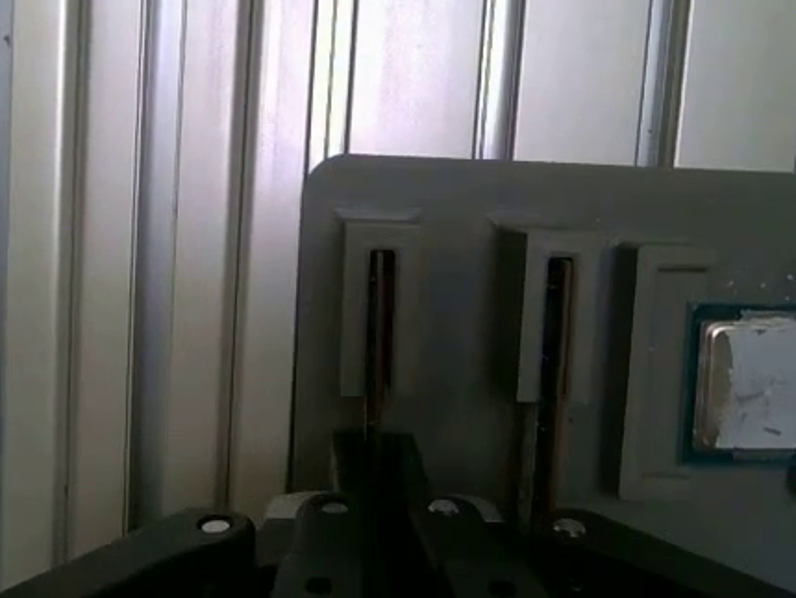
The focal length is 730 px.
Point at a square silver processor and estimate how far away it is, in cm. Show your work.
Pixel: (769, 367)
Edge pixels: (763, 456), (773, 316)
Size in the image = sqrt((773 - 763)**2 + (456 - 316)**2) = 140 px
Real size ~ 3.1 cm
Distance from the camera = focal length * real size / size in the image = 730 * 3.1 / 140 = 16.2 cm
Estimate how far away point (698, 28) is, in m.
0.17
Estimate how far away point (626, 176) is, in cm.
16.4
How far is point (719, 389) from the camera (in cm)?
15.8
